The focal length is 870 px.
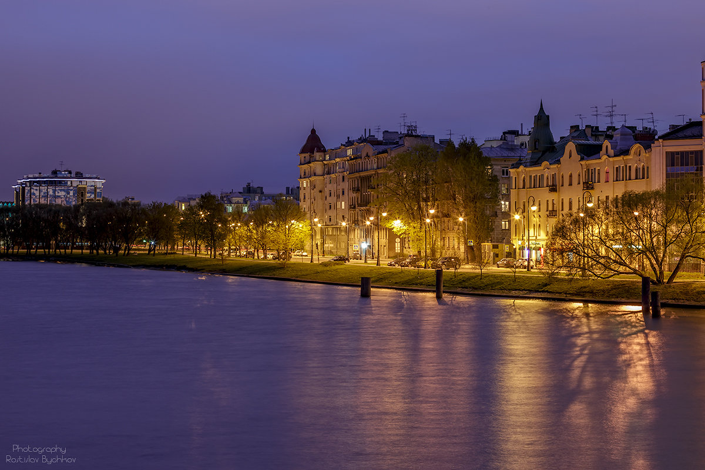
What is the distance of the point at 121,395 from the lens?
26.7 m

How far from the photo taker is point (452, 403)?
990 inches

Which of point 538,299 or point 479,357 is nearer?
point 479,357

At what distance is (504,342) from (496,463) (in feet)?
69.2

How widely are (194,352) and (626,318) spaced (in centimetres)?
2592

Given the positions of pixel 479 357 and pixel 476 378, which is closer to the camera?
pixel 476 378

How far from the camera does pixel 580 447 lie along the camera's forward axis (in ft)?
65.7

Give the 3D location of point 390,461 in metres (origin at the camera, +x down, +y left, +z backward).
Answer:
(4.88, -0.82, -18.80)

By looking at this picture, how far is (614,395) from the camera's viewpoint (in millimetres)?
26422

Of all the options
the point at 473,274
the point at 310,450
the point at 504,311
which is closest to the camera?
the point at 310,450

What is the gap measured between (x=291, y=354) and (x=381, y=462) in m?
17.8

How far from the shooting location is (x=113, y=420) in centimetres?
2295

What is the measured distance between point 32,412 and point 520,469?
13.8 m

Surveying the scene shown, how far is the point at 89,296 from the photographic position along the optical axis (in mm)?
70062

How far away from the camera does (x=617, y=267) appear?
215 ft

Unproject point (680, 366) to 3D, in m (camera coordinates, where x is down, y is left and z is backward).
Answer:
(4.83, -12.06, -32.09)

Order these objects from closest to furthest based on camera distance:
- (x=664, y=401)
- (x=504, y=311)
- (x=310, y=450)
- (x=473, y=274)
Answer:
(x=310, y=450) → (x=664, y=401) → (x=504, y=311) → (x=473, y=274)

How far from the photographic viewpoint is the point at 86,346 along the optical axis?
128 ft

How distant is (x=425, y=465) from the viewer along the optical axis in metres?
18.6

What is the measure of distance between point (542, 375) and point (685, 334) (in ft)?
48.4

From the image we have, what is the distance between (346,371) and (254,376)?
11.1 ft

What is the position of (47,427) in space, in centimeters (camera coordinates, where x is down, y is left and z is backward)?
(491, 776, -2219)

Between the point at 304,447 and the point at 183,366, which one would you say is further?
the point at 183,366
